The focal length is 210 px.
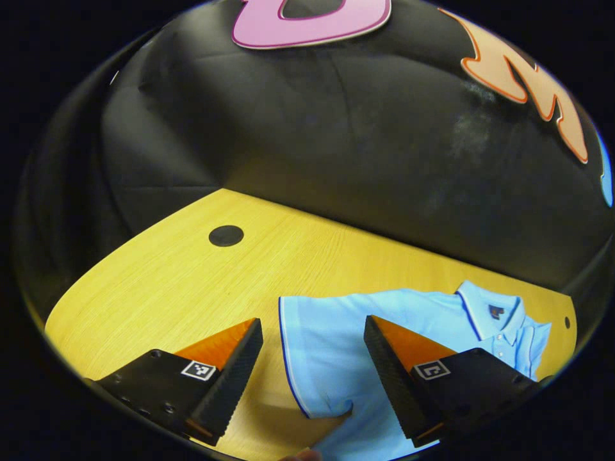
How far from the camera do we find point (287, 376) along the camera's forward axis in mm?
128

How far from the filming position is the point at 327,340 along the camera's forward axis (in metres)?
0.160

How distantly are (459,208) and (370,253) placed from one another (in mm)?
154

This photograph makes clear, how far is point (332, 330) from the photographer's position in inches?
6.66

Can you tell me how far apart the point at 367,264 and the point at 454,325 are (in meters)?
0.152

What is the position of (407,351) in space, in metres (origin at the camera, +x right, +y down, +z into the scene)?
(0.055, 0.077, 0.085)

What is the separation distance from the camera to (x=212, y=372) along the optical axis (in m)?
0.062

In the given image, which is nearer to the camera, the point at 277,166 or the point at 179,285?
the point at 179,285

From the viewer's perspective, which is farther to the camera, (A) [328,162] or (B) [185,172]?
(B) [185,172]

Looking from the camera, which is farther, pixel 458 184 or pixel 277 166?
pixel 277 166

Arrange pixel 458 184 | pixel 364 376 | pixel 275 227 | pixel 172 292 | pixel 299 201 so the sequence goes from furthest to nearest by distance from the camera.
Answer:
pixel 299 201 → pixel 275 227 → pixel 458 184 → pixel 172 292 → pixel 364 376

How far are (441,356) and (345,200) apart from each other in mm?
264

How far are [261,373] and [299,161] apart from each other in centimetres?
29.9

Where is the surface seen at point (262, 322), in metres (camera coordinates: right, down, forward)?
(-0.044, 0.099, 0.175)

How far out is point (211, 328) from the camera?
0.159 m

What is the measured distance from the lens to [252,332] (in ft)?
0.398

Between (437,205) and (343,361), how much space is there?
251 mm

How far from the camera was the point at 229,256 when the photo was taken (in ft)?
0.803

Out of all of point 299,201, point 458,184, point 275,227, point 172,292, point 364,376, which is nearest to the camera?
point 364,376

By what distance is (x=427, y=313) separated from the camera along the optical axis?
187mm

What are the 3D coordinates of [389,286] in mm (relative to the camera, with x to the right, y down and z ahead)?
(99, 77, 225)

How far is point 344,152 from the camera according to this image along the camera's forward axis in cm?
25.3

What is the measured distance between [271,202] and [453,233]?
1.046 feet
